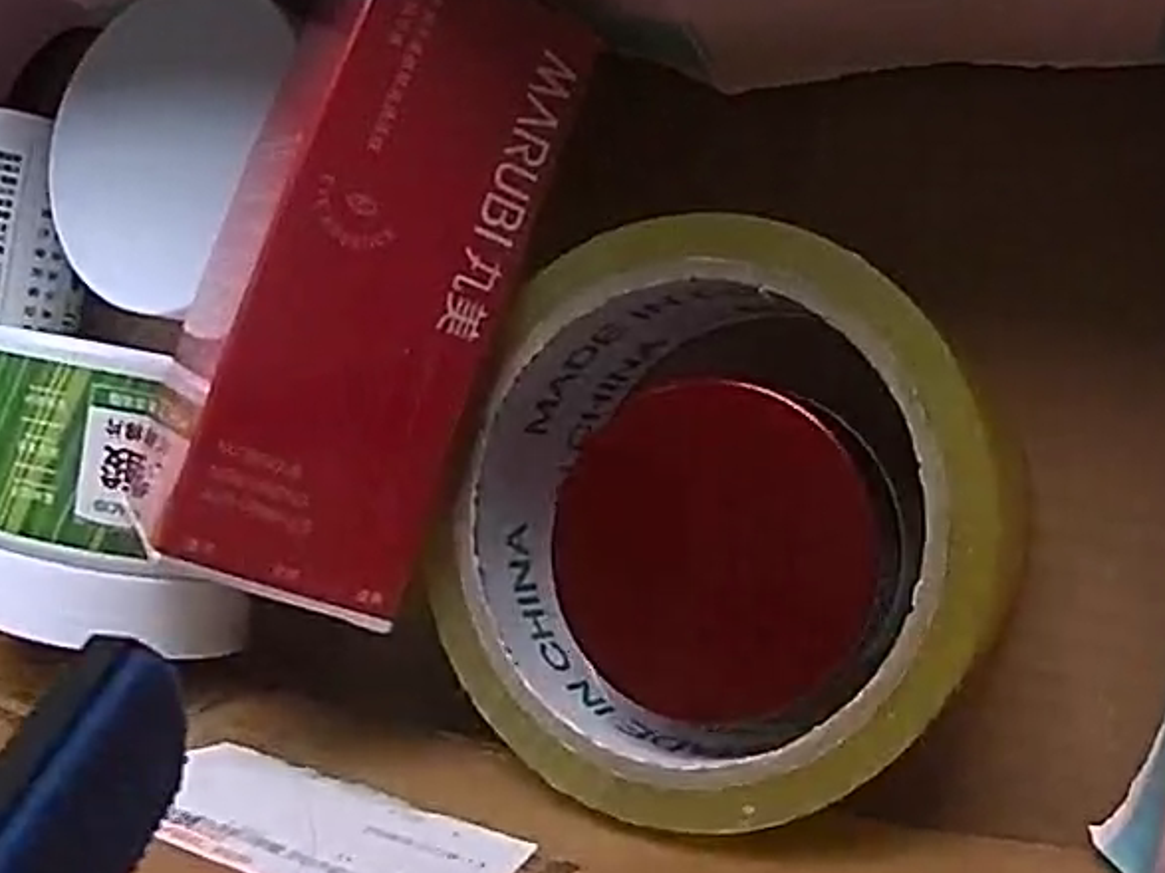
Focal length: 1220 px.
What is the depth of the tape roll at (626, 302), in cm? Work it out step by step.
Real span ~ 9.3 cm
Opposite edges: (641, 824), (833, 244)
Span in pixels = sqrt((833 - 641)**2 + (824 - 244)**2) = 611 px
Distance = focal length * real span / span in pixels = 1220 * 9.3 / 611 = 18.6 cm
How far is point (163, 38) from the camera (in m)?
0.224
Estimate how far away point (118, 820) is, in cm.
9.3
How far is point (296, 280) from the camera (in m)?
0.173
